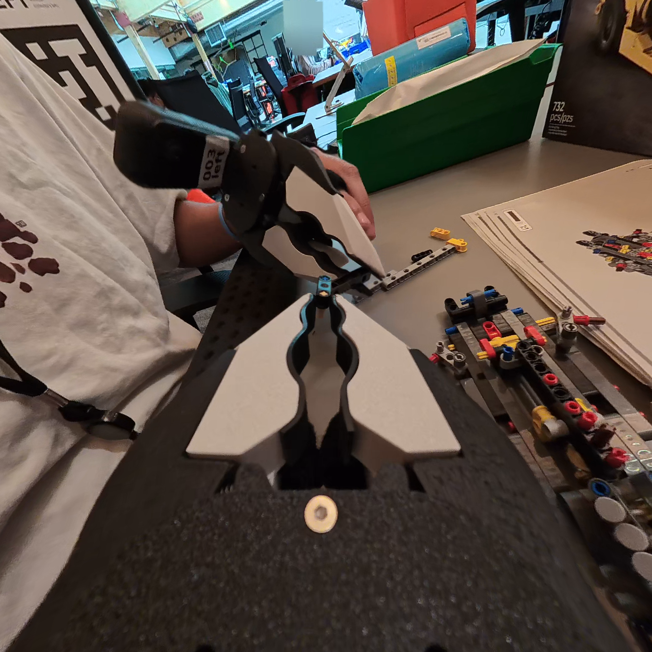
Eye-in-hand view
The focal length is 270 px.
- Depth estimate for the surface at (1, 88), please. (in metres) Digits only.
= 0.23
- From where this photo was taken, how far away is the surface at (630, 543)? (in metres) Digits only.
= 0.10
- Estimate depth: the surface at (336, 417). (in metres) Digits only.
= 0.20
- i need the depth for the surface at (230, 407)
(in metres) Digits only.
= 0.07
